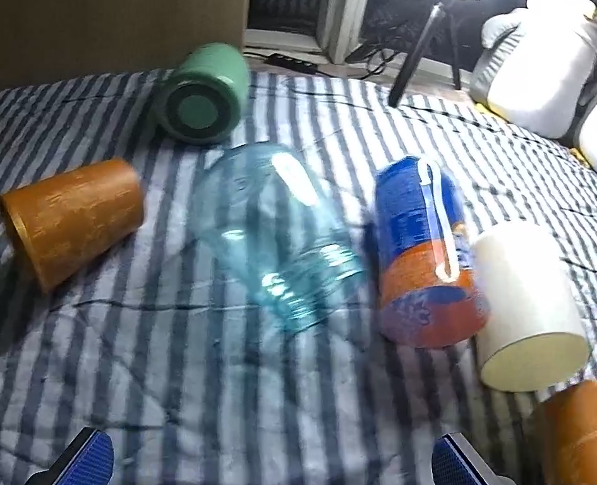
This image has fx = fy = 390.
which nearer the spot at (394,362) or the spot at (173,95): the spot at (394,362)
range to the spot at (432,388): 0.23 m
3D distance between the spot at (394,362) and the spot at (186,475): 0.14 m
